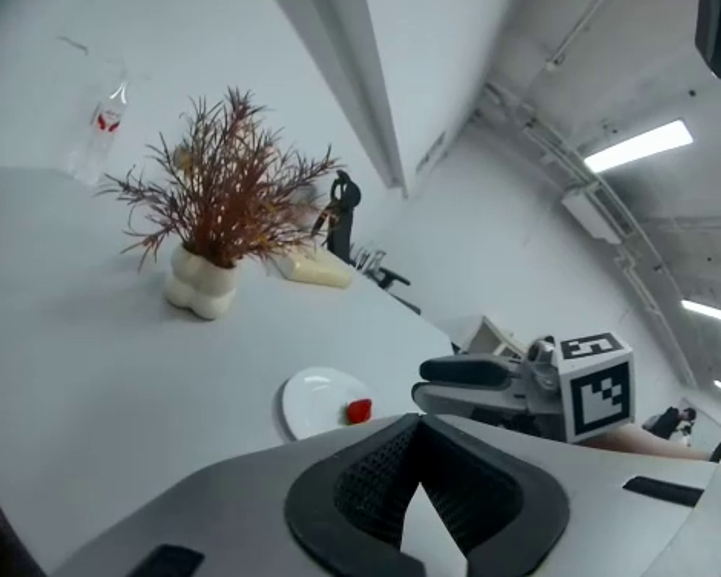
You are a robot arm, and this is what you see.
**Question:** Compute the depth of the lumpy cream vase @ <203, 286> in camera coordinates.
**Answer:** 0.9 feet.

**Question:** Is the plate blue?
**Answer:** No, the plate is white.

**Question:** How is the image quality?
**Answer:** Slightly soft, with wide-angle distortion.

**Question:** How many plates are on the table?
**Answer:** There is one plate on the table.

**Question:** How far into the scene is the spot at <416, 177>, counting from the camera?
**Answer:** It's about 8.4 feet away.

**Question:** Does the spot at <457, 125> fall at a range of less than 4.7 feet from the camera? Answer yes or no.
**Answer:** No

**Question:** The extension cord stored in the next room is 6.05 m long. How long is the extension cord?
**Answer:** The extension cord is 6.05 m long.

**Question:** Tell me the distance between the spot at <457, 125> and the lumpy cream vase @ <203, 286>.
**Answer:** My estimate is 10.4 feet.

